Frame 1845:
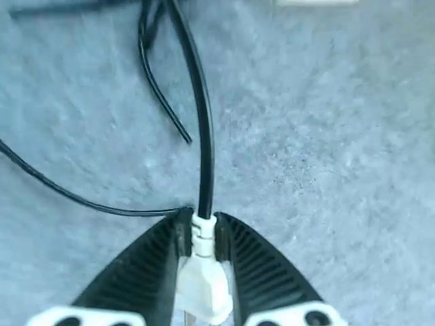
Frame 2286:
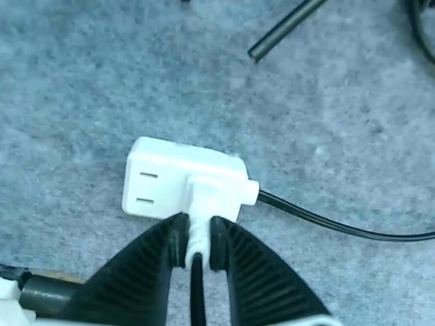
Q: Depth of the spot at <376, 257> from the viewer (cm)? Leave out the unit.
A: 15.7
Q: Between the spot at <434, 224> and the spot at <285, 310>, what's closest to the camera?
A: spot at <285, 310>
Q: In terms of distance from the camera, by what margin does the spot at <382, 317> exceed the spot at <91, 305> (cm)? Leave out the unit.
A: 10.0
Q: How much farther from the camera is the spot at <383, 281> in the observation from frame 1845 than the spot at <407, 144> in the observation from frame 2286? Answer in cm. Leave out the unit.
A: 11.3
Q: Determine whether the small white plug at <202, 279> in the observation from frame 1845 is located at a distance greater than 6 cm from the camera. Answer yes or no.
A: yes
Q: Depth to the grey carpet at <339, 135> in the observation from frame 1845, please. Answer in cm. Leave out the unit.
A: 20.2
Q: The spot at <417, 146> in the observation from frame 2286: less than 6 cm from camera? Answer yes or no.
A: no
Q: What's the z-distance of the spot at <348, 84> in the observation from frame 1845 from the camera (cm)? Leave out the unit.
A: 19.2
